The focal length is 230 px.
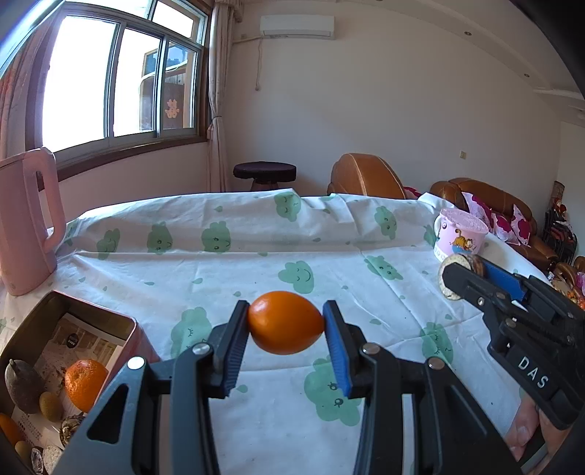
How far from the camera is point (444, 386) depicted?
0.164 feet

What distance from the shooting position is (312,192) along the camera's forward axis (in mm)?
2445

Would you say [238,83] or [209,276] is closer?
[209,276]

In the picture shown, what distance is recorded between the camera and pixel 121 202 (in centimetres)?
109.4

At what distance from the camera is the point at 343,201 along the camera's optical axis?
37.7 centimetres

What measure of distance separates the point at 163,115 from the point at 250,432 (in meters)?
2.06

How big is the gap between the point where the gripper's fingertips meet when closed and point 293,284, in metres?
0.13

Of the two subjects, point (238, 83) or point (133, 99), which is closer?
point (133, 99)

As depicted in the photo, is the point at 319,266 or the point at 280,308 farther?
the point at 319,266

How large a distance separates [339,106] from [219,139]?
1284mm

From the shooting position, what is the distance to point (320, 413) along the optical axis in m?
0.13

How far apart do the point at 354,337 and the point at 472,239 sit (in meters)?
0.34

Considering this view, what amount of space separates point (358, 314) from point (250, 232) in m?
0.19

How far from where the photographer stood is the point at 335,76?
1.78 metres

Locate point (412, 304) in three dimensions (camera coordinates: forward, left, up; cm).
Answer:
(22.9, -15.0, -6.5)

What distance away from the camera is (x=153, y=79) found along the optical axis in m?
1.11

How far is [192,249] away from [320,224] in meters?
0.20

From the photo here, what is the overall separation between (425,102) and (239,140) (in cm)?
217.1

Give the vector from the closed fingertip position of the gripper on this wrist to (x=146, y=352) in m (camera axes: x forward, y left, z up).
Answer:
(0.003, 0.107, -0.044)

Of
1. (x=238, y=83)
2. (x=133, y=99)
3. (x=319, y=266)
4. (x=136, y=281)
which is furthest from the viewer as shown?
(x=238, y=83)

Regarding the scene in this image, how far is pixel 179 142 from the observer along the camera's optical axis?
5.124 ft

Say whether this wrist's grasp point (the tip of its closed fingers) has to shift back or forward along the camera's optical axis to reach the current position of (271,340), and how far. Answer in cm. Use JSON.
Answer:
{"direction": "back", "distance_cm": 3.2}

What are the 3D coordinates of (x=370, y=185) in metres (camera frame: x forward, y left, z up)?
(1.156, -0.470, 0.361)

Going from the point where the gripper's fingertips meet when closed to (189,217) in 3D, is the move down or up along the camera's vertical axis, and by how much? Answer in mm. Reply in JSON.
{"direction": "up", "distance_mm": 85}

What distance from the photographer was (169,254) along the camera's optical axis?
288 mm

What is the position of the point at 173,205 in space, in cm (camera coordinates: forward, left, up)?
(32.2, 18.0, 7.2)

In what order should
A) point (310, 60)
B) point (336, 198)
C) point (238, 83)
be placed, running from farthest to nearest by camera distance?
point (238, 83) → point (310, 60) → point (336, 198)
